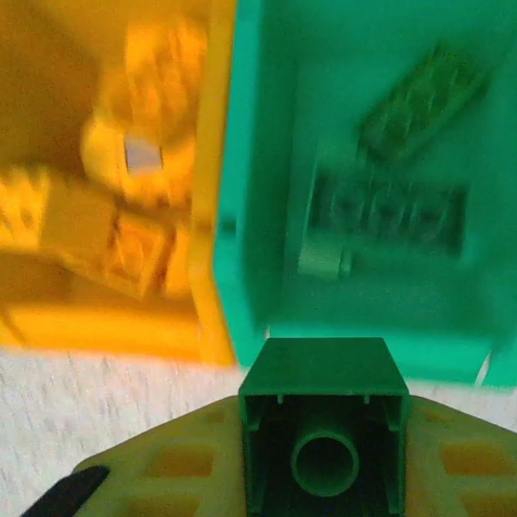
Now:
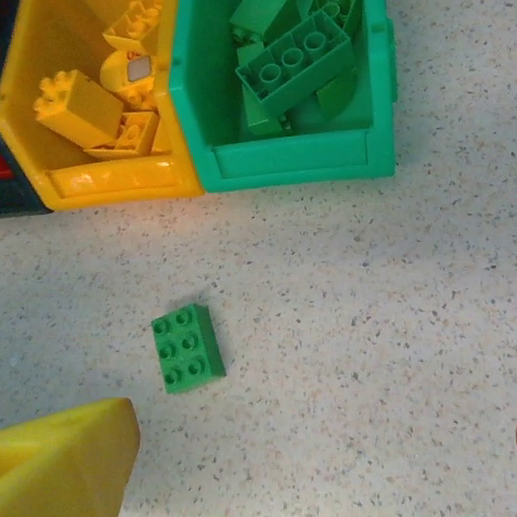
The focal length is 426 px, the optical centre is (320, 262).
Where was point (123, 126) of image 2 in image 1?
[115, 231]
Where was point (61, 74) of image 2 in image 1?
[22, 178]
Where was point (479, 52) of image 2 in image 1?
out of view
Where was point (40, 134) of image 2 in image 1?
out of view
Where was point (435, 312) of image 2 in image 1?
out of view
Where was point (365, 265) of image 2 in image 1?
hidden
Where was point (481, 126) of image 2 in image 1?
out of view
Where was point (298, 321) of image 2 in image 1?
out of view
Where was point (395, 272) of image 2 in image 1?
hidden
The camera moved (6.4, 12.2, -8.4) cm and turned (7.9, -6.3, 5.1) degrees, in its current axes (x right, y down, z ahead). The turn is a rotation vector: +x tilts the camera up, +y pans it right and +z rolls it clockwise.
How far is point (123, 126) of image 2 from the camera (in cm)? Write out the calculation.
Match in image 1: (115, 231)
Lens distortion: small
Without the rotation = (115, 231) rotated by (-7.9, 6.3, -5.1) degrees = (170, 305)
Shift in y = 305 − 126 = 179 px
Pixels from centre = 305 − 262 = 43 px
Depth = (focal length × move down − pixels from centre × move ahead) / shift = (426 × 12.2 − 43 × (-8.4)) / 179 = (5197.2 − (-361.2)) / 179 = 5558.4 / 179 = 31.1 cm
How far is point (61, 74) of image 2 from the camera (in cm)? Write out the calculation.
Match in image 1: (22, 178)
Lens distortion: small
Without the rotation = (22, 178) rotated by (-7.9, 6.3, -5.1) degrees = (87, 264)
Shift in y = 264 − 74 = 190 px
Pixels from centre = 264 − 262 = 2 px
Depth = (focal length × move down − pixels from centre × move ahead) / shift = (426 × 12.2 − 2 × (-8.4)) / 190 = (5197.2 − (-16.8)) / 190 = 5214 / 190 = 27.4 cm
